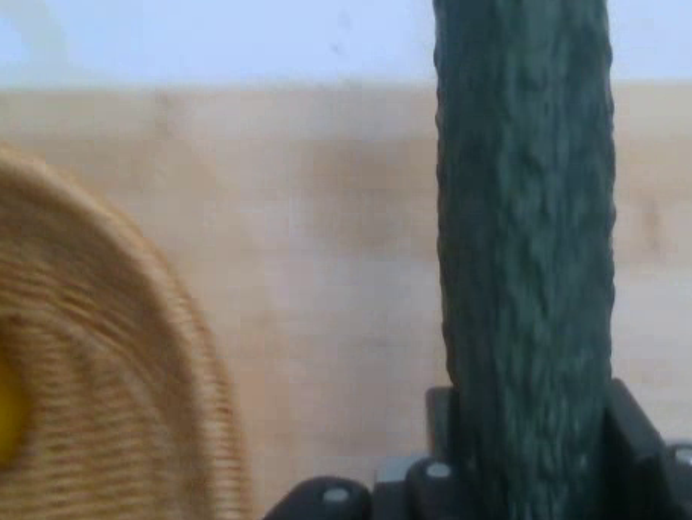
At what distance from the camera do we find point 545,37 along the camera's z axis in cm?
14.8

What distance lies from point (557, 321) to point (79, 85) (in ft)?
0.948

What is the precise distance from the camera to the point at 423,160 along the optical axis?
0.345 m

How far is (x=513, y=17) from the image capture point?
14.8 centimetres

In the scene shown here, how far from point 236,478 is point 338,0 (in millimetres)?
207

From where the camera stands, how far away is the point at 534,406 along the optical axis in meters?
0.151

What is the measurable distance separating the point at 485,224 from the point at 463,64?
0.088ft

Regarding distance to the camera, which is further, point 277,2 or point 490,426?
point 277,2

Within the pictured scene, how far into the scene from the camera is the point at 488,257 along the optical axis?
152 millimetres

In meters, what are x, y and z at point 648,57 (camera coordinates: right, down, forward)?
(0.112, -0.075, 0.343)

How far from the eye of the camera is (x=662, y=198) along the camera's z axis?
32.4cm

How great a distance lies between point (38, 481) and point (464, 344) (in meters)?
0.230

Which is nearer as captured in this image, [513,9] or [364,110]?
[513,9]

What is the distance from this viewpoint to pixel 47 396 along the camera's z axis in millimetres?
340

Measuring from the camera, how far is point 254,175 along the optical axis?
1.169ft

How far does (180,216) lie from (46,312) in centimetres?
6.1

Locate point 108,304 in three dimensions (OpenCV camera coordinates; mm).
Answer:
(-83, 16, 325)

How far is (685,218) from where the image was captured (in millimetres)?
321

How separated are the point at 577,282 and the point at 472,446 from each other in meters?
0.033

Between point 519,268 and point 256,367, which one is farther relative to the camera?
point 256,367

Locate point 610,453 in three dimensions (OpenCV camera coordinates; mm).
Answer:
(45, 33, 155)
